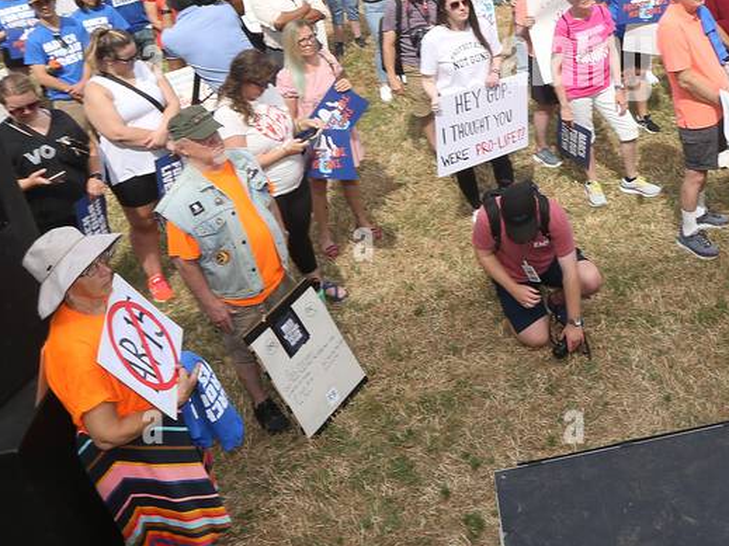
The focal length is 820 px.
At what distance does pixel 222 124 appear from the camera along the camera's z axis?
19.1ft

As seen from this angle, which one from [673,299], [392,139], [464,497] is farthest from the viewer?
[392,139]

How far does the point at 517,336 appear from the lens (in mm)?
6183

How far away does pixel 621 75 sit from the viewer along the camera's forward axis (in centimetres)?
860

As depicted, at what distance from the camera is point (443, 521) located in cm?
507

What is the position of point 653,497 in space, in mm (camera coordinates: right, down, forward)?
(1609, 1246, 4553)

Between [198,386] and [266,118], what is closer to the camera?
[198,386]

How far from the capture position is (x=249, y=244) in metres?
5.23

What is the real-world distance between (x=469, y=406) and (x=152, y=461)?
2.09 meters

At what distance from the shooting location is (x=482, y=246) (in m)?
5.64

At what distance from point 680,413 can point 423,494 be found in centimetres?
167

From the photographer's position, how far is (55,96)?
9869 millimetres

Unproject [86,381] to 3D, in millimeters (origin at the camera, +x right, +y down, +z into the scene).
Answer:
(-1113, 419, 4050)

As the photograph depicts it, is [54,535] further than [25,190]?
No

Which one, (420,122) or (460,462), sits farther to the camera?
(420,122)

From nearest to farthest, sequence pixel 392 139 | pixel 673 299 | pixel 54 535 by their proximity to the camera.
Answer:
pixel 54 535, pixel 673 299, pixel 392 139

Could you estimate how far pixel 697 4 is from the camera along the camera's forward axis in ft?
19.2

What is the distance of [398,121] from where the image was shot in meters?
10.2

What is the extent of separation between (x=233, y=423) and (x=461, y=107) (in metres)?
3.04

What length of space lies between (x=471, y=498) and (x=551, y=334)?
1.36 meters

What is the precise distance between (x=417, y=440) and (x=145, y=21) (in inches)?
300

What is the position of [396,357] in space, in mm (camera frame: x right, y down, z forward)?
(293, 606, 6437)

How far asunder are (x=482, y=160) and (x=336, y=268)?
1661 mm
